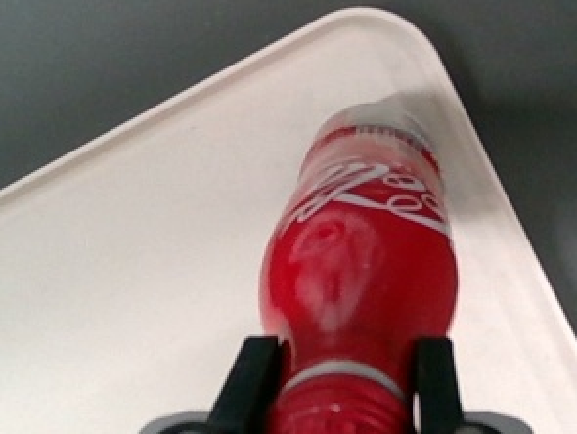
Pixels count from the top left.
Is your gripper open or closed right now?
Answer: My gripper is partly open, with its fingers on either side of the bottle's neck.
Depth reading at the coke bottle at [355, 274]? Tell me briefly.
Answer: Looks like 16.0 cm.
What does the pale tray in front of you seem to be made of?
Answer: Probably smooth plastic
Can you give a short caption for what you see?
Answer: Red Coca-Cola bottle lying on a white tray
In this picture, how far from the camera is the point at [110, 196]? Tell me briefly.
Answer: Roughly 34.0 cm.
